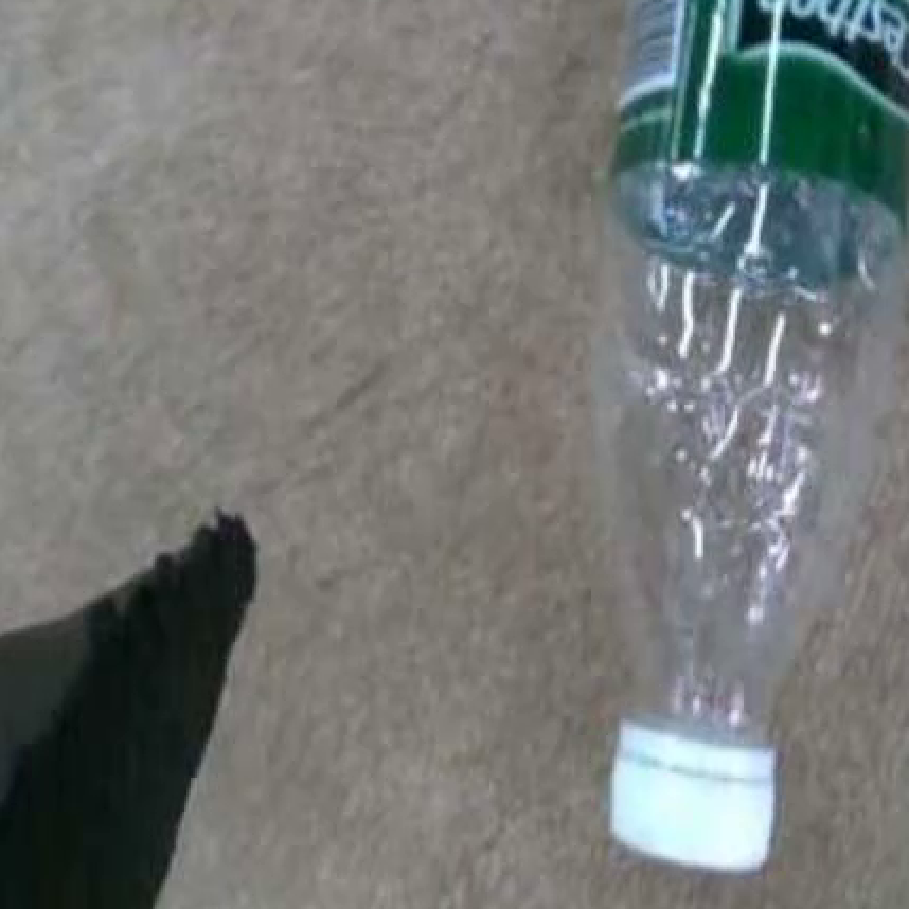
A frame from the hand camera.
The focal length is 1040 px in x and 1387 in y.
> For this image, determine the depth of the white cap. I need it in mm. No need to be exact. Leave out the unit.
185
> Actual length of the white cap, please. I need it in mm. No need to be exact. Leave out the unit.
30
